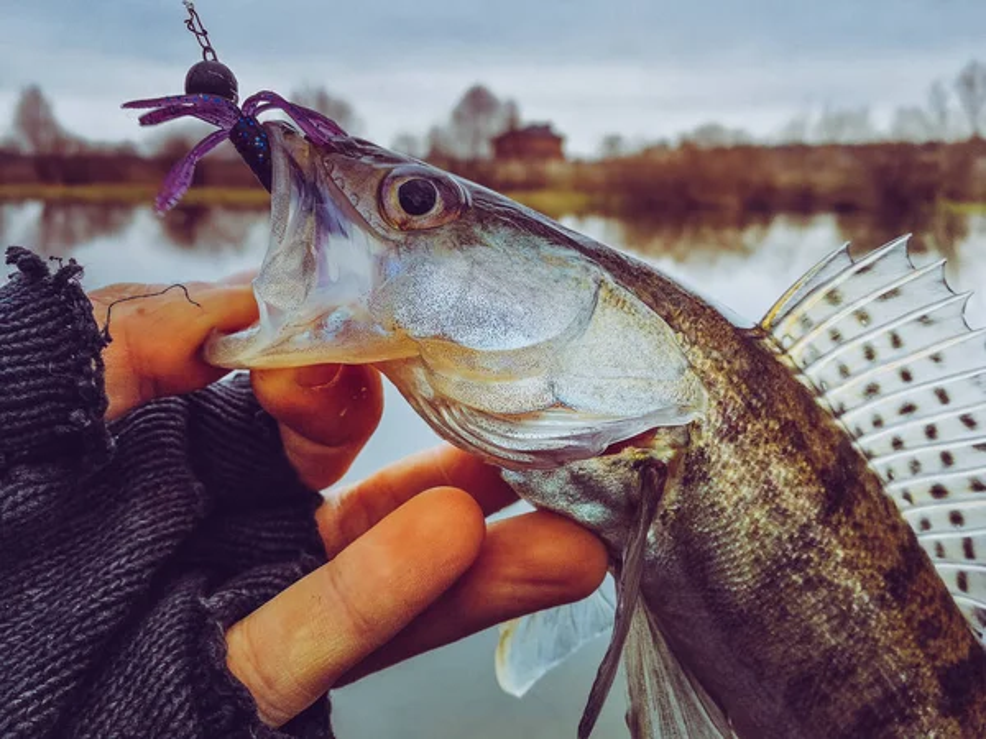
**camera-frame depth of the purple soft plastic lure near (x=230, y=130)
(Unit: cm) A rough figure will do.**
Approx. 27 cm

